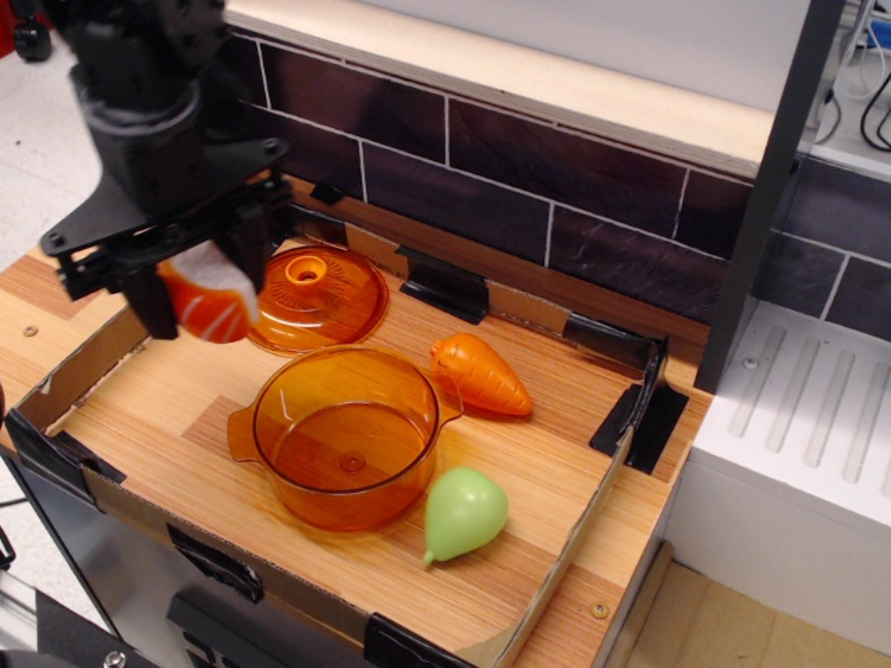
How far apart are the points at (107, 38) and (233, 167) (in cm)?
8.2
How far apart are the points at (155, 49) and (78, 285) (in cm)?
10.3
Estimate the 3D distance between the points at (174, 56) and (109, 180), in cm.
8.0
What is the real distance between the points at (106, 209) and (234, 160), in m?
0.053
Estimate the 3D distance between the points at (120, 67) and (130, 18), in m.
0.017
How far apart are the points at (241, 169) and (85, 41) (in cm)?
8.3
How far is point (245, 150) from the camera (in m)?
0.346
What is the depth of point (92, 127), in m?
0.287
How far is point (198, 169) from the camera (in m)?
0.316
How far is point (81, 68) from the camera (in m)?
0.276
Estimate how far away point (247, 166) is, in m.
0.340
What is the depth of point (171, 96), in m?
0.288
